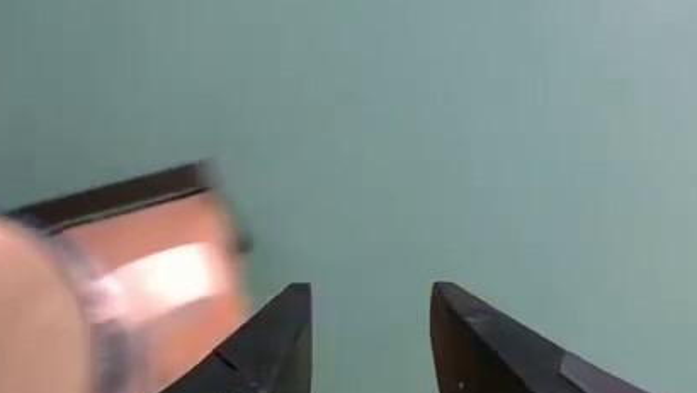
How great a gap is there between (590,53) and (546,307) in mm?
215

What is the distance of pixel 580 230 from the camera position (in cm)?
42.3

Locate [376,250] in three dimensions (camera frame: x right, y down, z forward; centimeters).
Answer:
(2.1, 4.1, 41.0)

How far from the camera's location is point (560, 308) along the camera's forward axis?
1.332ft

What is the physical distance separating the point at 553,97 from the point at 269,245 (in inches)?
10.08

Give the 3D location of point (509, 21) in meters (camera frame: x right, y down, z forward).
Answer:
(0.134, -0.146, 0.468)

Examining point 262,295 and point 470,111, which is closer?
point 262,295

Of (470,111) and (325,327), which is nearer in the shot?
(325,327)

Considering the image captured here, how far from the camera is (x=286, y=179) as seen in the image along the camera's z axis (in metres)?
0.421

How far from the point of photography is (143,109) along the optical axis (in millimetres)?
431

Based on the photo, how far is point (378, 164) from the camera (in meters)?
0.428

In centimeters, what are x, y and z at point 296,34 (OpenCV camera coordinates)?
(-4.3, -13.2, 45.5)

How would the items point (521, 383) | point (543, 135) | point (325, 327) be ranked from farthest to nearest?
point (543, 135) → point (325, 327) → point (521, 383)

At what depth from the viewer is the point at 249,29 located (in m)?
0.454

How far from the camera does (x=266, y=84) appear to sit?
44.2 centimetres

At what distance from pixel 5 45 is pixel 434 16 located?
350 mm

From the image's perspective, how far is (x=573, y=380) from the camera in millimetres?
68

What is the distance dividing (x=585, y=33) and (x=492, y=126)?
12.0cm

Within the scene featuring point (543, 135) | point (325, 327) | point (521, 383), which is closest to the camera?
point (521, 383)

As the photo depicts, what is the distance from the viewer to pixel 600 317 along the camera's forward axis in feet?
1.332

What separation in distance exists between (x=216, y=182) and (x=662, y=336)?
35.0 centimetres

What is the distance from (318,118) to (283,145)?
36 mm

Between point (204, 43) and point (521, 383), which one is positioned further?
point (204, 43)
